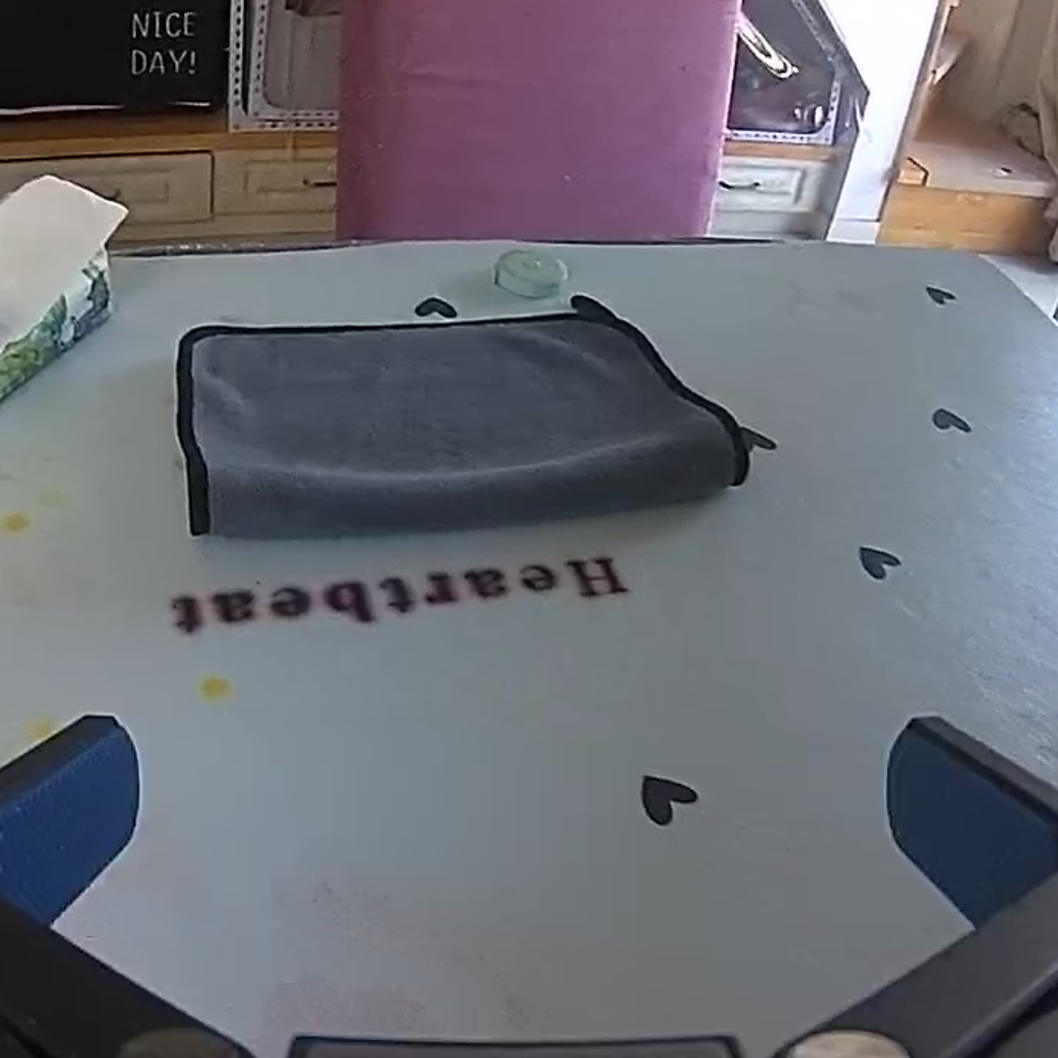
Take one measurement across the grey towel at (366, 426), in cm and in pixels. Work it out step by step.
True size ≈ 29.9 cm
Edge pixels: (181, 441), (705, 399)
Apparent size = √((705 - 181)² + (441 - 399)²) = 526 px
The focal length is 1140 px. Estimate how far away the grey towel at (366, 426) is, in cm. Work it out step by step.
Distance = focal length × true size / apparent size = 1140 × 29.9 / 526 = 64.8 cm
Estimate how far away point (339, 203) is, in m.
2.079
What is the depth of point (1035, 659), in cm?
55.3
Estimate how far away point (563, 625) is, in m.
0.533
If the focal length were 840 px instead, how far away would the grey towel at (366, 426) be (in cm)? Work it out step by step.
Distance = focal length × true size / apparent size = 840 × 29.9 / 526 = 47.7 cm
